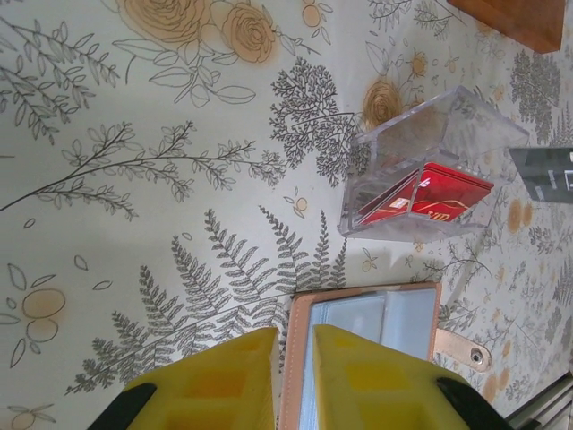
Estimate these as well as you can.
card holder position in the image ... (376, 317)
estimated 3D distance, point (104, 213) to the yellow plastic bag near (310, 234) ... No yellow plastic bag in view
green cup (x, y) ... Not visible
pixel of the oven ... Not in the image
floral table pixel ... (135, 225)
